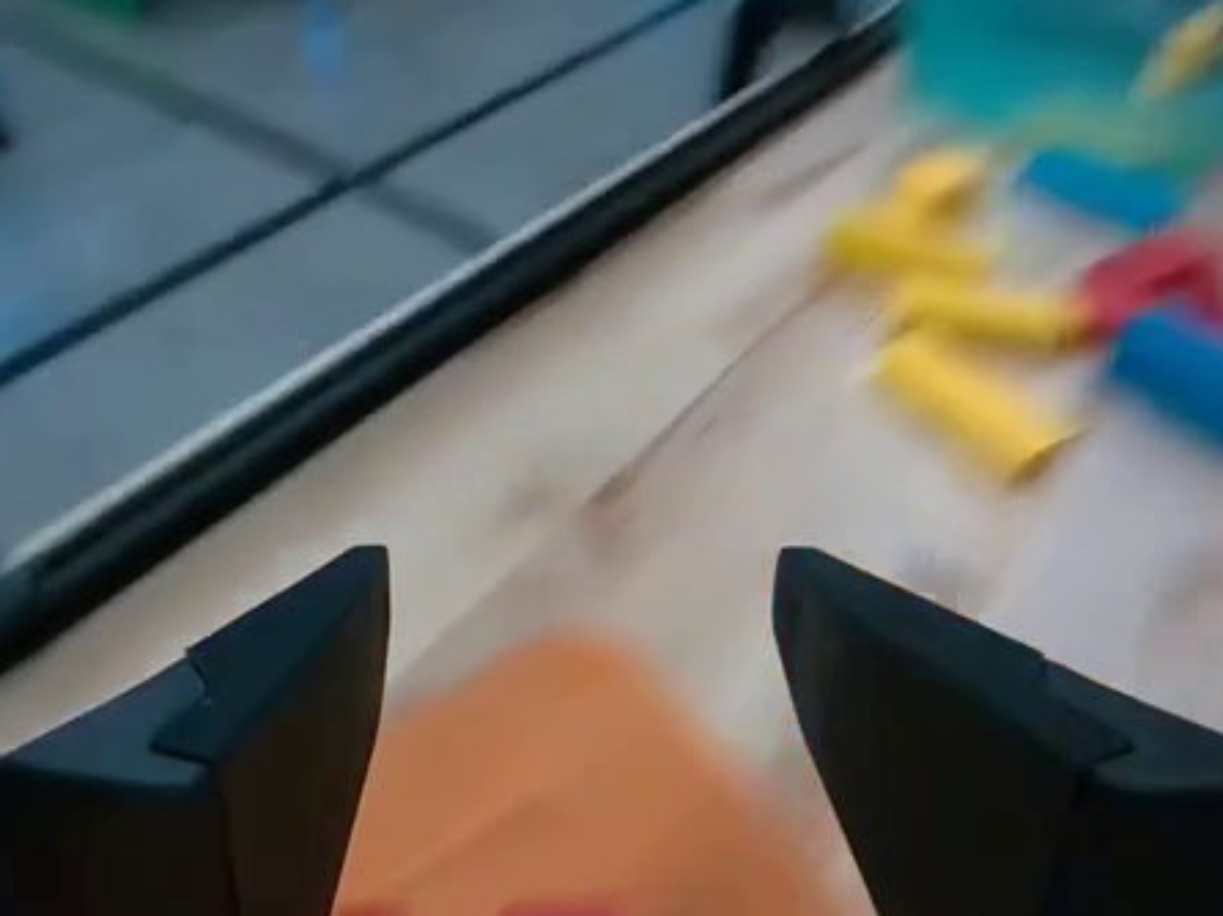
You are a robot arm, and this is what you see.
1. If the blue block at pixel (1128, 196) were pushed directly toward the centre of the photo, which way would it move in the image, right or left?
Left.
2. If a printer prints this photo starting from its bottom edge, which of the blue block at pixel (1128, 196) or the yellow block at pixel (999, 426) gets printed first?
The yellow block.
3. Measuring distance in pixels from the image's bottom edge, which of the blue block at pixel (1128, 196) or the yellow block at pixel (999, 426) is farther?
The blue block.
